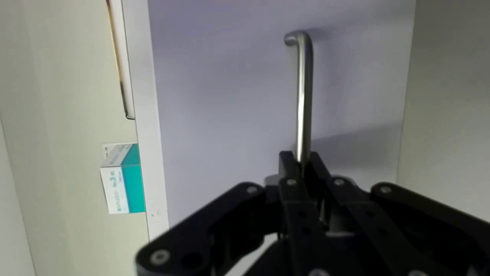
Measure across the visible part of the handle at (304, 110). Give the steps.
True size ≈ 7.1 cm
Endpoints: (297, 30), (309, 157)
Size in the image = sqrt((309 - 297)^2 + (157 - 30)^2) = 128 px
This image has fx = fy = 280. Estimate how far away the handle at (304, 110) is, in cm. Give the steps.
Depth = focal length * true size / size in the image = 280 * 7.1 / 128 = 15.5 cm
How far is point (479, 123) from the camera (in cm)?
38.4
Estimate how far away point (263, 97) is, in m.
0.174
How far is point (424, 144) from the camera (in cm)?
37.6
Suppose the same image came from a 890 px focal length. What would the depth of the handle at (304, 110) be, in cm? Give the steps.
Depth = focal length * true size / size in the image = 890 * 7.1 / 128 = 49.4 cm
